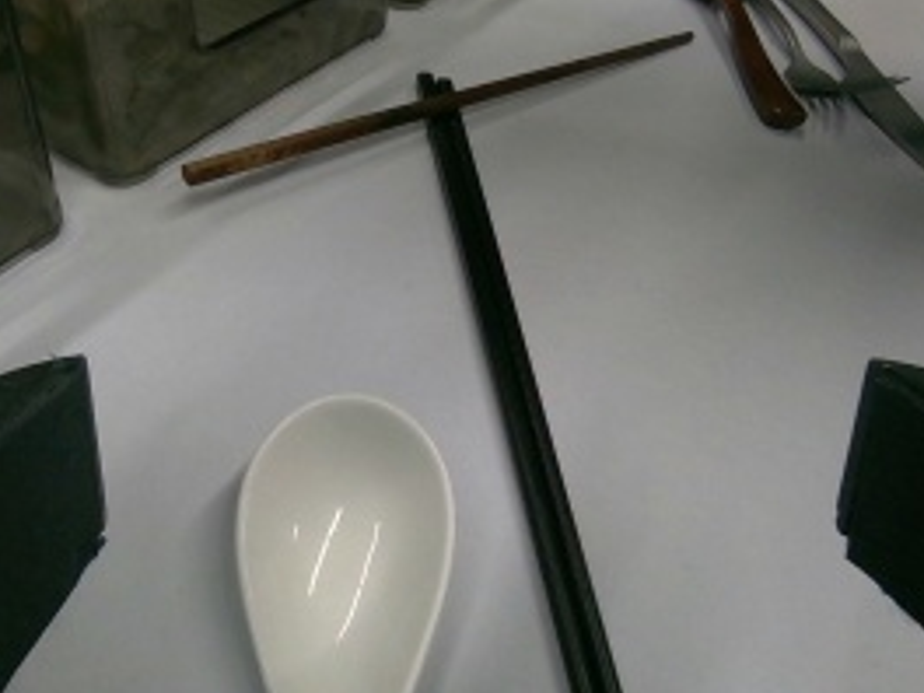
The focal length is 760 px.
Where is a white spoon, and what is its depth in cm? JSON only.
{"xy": [348, 551], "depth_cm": 14.7}
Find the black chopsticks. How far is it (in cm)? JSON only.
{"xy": [519, 400], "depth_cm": 18.8}
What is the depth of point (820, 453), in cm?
19.2
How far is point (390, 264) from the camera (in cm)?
22.2
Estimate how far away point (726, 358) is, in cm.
21.2
